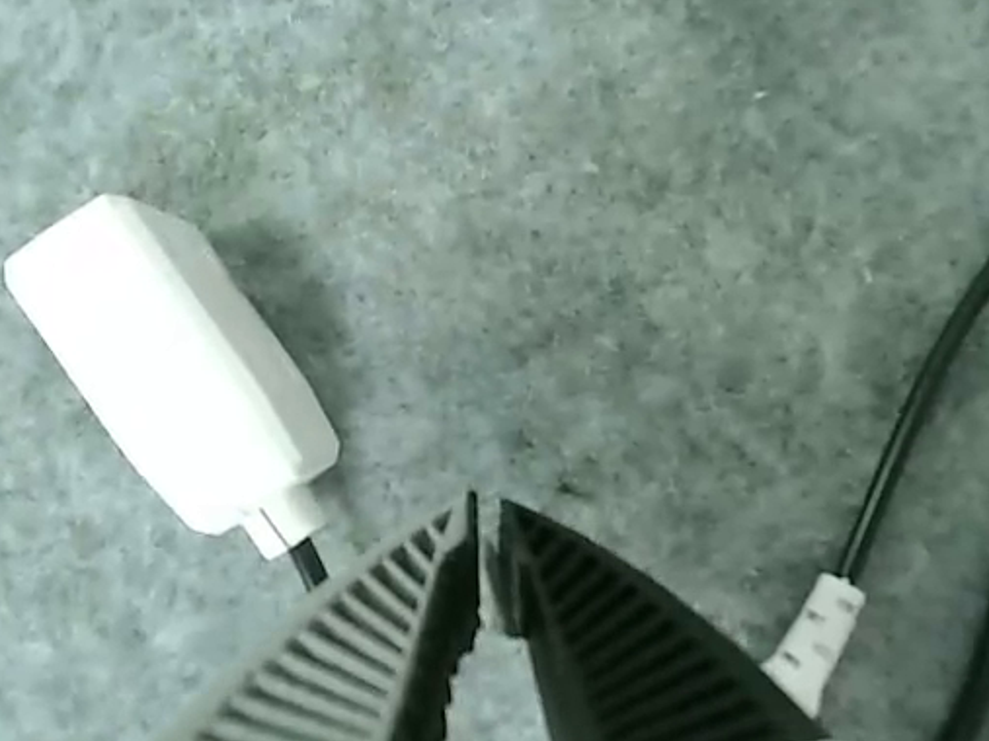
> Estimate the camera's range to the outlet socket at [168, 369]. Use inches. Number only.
4.9
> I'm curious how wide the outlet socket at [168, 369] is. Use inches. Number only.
1.2
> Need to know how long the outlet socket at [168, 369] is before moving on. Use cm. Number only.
5.7
